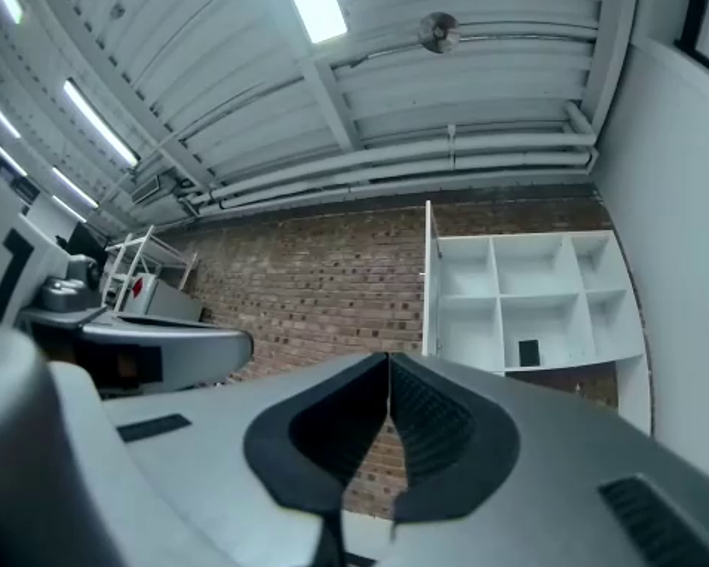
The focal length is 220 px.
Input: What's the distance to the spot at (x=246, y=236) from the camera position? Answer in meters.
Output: roughly 2.213 meters
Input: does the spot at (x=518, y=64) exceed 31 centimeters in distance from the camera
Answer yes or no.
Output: yes
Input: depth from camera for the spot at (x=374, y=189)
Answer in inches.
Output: roughly 68.0 inches
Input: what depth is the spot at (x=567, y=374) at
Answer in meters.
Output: roughly 0.821 meters
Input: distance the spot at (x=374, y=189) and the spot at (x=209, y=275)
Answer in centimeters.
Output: roughly 188.8 centimeters
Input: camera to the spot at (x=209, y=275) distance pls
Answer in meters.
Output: roughly 2.232 meters
